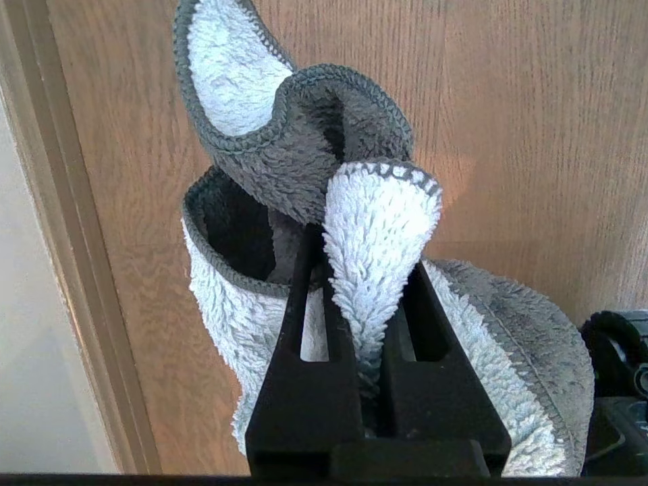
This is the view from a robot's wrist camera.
For point (408, 82) versus point (84, 386), closer to the camera is point (408, 82).
Of point (561, 274) and point (491, 55), the one sitting further away is point (561, 274).
In camera coordinates, point (605, 400) has a depth of 37 cm.
A straight line from point (126, 436) to point (84, 386) would be 12 cm long.
Looking at point (126, 436) and point (56, 374), the one further back is point (126, 436).
